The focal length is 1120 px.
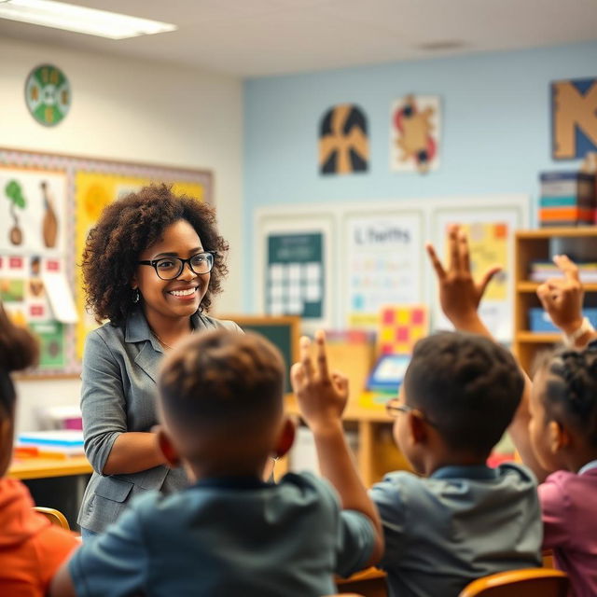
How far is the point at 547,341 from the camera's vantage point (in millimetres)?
5496

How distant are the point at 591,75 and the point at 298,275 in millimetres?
2028

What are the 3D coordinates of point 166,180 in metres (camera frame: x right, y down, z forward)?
(-0.74, -0.66, 6.31)

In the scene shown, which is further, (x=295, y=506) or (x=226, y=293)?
(x=226, y=293)

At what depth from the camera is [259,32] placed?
215 inches

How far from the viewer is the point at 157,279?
248cm

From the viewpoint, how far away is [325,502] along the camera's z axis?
1.54 m

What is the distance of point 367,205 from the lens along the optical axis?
6379mm

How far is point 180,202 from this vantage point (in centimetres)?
260

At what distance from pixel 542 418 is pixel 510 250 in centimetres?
409

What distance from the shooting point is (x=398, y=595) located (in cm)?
179

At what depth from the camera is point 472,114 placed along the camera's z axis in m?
6.05

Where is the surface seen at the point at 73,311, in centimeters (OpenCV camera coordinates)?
(-115, 6, 575)

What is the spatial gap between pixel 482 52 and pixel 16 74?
2.42 metres

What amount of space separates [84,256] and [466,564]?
1.29 meters

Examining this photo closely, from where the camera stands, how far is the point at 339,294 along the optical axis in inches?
256

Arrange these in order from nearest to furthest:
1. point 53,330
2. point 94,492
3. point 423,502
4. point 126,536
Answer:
point 126,536 < point 423,502 < point 94,492 < point 53,330

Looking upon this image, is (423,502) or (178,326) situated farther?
(178,326)

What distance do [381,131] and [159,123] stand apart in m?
1.24

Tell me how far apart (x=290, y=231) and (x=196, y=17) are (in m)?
1.83

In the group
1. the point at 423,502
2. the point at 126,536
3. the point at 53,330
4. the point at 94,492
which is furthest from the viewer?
the point at 53,330

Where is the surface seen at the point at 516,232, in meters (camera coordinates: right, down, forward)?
(1.07, -0.32, 5.50)

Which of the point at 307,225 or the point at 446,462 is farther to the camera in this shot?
the point at 307,225
